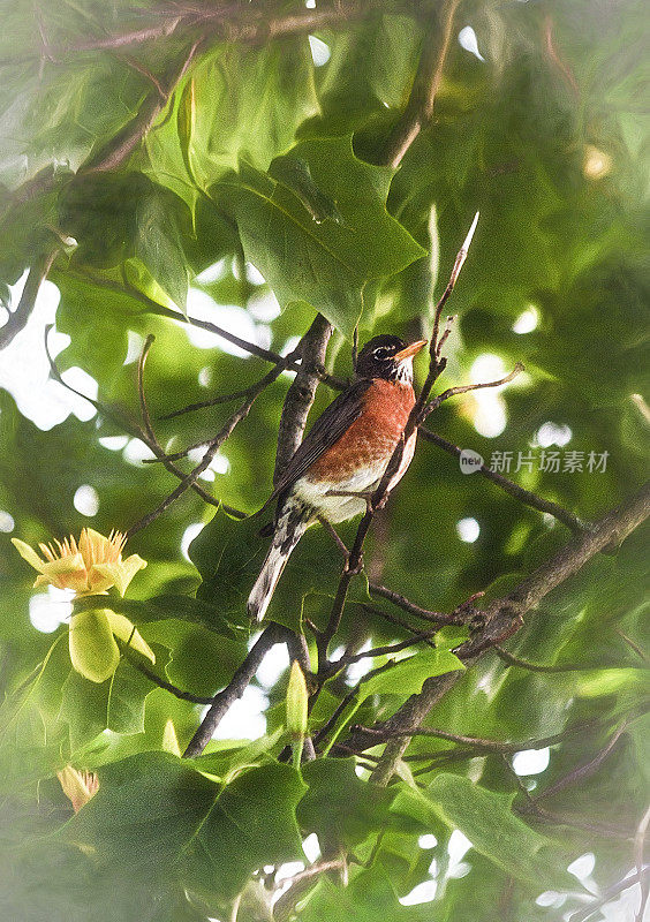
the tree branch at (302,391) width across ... 2 cm
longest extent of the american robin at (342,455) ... 23 cm
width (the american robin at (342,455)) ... 7 cm
